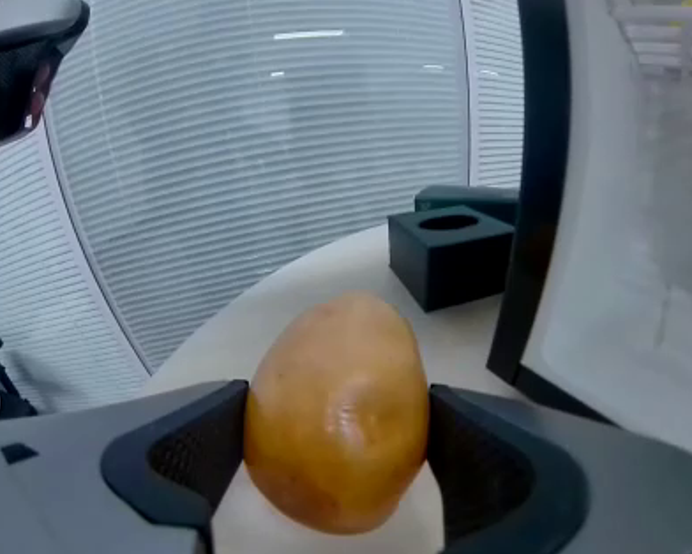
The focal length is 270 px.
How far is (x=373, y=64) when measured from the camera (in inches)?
20.61

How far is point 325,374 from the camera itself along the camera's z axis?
7.4 cm

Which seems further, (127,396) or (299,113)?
(127,396)

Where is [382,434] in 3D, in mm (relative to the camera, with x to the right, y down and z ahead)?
(10, 43, 67)

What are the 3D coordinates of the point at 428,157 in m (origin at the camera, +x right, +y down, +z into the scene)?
(0.225, -0.322, 0.667)

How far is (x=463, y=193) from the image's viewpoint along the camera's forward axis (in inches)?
14.75

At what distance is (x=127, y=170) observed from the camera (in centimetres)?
48.6

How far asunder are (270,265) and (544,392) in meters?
0.651

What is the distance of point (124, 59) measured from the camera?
37.1 cm

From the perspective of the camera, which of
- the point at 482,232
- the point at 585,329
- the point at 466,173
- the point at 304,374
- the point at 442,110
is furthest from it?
the point at 466,173

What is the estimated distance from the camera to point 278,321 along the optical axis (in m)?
0.281

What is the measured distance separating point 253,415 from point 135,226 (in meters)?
0.698

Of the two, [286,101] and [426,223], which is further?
[286,101]

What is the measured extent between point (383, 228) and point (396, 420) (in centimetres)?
44.6

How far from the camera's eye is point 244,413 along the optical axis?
3.20 inches

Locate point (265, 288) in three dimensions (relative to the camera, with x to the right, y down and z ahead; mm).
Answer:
(-107, 16, 349)

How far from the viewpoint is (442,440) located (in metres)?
0.075

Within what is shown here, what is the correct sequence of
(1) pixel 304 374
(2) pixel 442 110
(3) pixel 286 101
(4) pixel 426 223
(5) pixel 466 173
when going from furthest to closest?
(5) pixel 466 173, (2) pixel 442 110, (3) pixel 286 101, (4) pixel 426 223, (1) pixel 304 374

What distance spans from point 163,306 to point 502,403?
81.1 centimetres

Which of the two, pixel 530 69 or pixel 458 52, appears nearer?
pixel 530 69

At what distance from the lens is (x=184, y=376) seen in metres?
0.217

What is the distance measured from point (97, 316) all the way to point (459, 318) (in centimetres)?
91.4

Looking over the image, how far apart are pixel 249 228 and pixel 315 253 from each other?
28.6 cm
